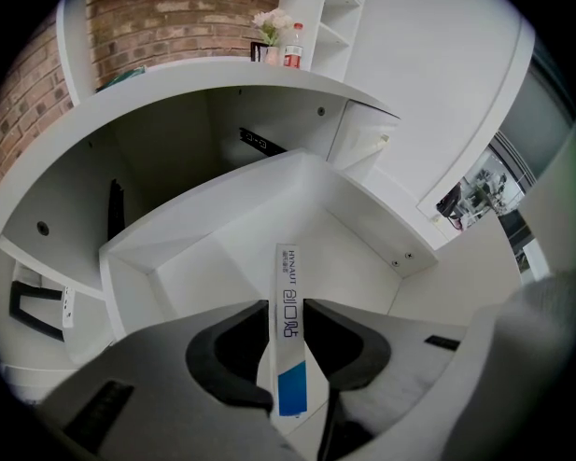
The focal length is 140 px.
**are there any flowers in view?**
yes, pale pink ones

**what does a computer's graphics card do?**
it renders the images and video that get shown on the screen.

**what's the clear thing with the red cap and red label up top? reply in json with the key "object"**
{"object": "bottle"}

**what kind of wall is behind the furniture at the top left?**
it's a brick wall in brownish tones.

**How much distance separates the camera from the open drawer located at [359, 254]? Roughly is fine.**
23 cm

